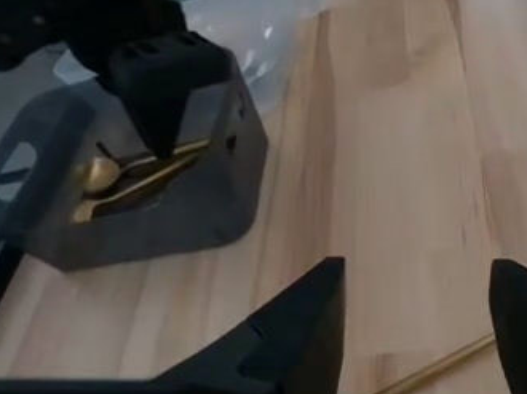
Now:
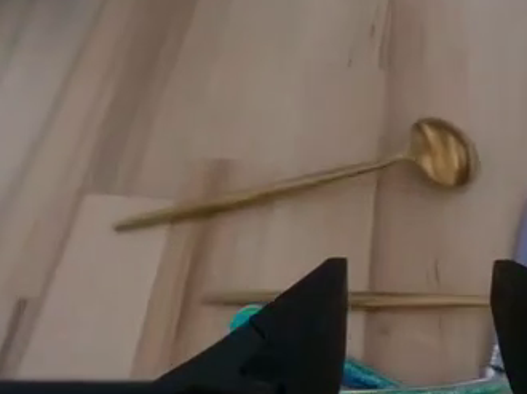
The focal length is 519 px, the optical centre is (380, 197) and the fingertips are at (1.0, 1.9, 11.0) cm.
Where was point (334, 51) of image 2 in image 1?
[448, 236]
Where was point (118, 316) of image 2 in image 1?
out of view
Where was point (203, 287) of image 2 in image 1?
out of view
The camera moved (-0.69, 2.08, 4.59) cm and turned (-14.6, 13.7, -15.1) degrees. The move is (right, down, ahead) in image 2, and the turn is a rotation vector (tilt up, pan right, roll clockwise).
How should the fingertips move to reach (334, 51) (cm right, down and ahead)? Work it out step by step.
Match in image 1: (448, 236)
Lens distortion: small
With the camera's turn undone = (448, 236) rotated by (14.6, -13.7, 15.1) degrees = (329, 104)
Disparity in y = 104 − 51 = 53 px
Pixels from centre = 104 − 197 = -93 px
Depth = (focal length × move down − pixels from centre × move ahead) / disparity = (519 × 2.08 − (-93) × 4.59) / 53 = (1079.52 − (-426.87)) / 53 = 1506.39 / 53 = 28.4 cm
Right of the camera = (x − centre x) × depth / focal length = (334 − 380) × 28.4 / 519 = -2.5 cm
Down from the camera = (y − centre y) × depth / focal length = (51 − 197) × 28.4 / 519 = -8.0 cm
Offset = (right, down, depth) − fingertips = (-2.5, -8.0, 28.4) − (1.0, 1.9, 11.0) = (-3.5, -9.9, 17.4) cm
Between the fingers? no
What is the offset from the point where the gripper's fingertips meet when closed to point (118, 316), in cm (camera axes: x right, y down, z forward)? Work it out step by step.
Match in image 1: out of view, so can't triangulate
Depth by eye ≈ 21.7 cm
Right of the camera = (x − centre x) × depth / focal length = (118 − 380) × 21.7 / 519 = -11.0 cm
Down from the camera = (y − centre y) × depth / focal length = (316 − 197) × 21.7 / 519 = 5.0 cm
Offset = (right, down, depth) − fingertips = (-11.0, 5.0, 21.7) − (1.0, 1.9, 11.0) = (-12.0, 3.1, 10.7) cm
Between the fingers? no
